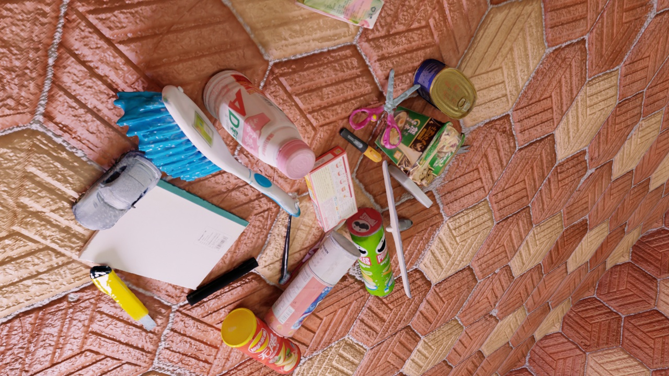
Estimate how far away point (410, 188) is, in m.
0.949
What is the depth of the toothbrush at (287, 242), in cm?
86.4
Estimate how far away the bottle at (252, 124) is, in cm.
57.6
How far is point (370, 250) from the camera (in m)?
0.967
